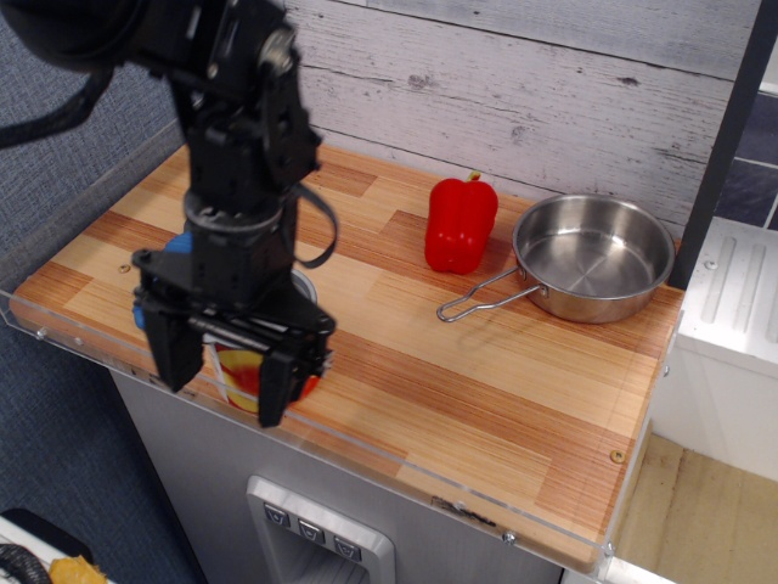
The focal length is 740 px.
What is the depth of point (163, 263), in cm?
34.2
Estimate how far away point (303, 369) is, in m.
0.335
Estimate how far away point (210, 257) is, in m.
0.314
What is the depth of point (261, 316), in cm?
32.2
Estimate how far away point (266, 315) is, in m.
0.322
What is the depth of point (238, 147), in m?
0.279
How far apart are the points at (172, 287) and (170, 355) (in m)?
0.034
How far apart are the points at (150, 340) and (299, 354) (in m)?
0.077
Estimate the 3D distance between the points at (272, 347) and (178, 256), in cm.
6.5
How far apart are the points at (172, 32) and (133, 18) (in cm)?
3.1
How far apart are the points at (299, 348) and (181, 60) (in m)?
0.142
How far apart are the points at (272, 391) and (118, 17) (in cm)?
19.1
